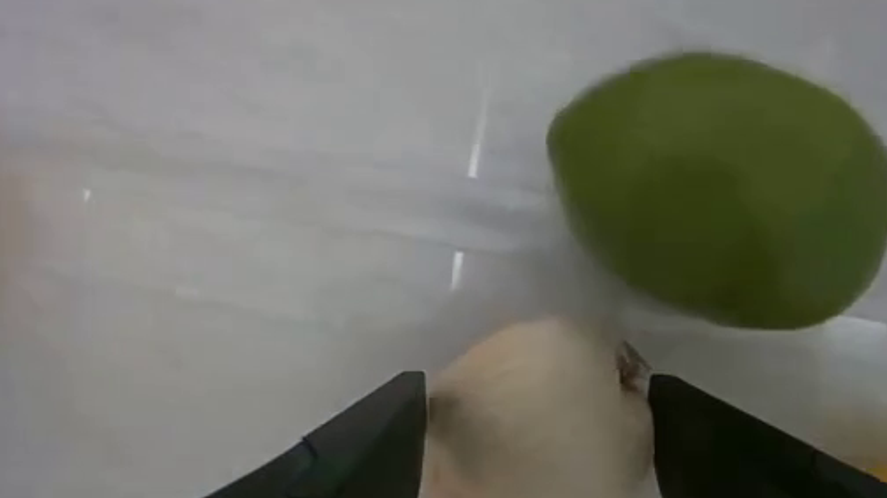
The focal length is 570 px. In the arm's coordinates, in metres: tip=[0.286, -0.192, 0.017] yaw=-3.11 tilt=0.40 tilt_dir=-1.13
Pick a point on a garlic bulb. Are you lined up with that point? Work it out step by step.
Garlic bulb: at (537, 437)
Going straight down, the gripper lands at: (544, 392)
Offset right in the image ≈ -0.001 m
Offset up in the image ≈ -0.008 m
Image right, in the arm's axes = (cos(yaw), sin(yaw)) = (cos(-3.11), sin(-3.11)) = (-1.000, -0.032)
Image up, in the arm's axes = (-sin(yaw), cos(yaw)) = (0.032, -1.000)
Move = offset right · image right + offset up · image up = -0.001 · (-1.000, -0.032) + (-0.008) · (0.032, -1.000) = (0.001, 0.008) m
Goal = tip + move = (0.286, -0.192) + (0.001, 0.008) = (0.287, -0.184) m
Length of the move = √(0.001² + 0.008²) = 0.008 m
Lined up (within 0.02 m)? 0.008 < 0.02, so yes
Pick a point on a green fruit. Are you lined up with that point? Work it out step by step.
Green fruit: at (724, 185)
Going straight down, the gripper lands at: (544, 392)
Offset right in the image ≈ 0.030 m
Offset up in the image ≈ 0.036 m
Image right, in the arm's axes = (cos(yaw), sin(yaw)) = (cos(-3.11), sin(-3.11)) = (-1.000, -0.032)
Image up, in the arm's axes = (-sin(yaw), cos(yaw)) = (0.032, -1.000)
Move = offset right · image right + offset up · image up = 0.030 · (-1.000, -0.032) + 0.036 · (0.032, -1.000) = (-0.029, -0.037) m
Goal = tip + move = (0.286, -0.192) + (-0.029, -0.037) = (0.257, -0.229) m
Length of the move = √((-0.029)² + (-0.037)²) = 0.047 m
Lined up (within 0.02 m)? 0.047 ≥ 0.02, so no
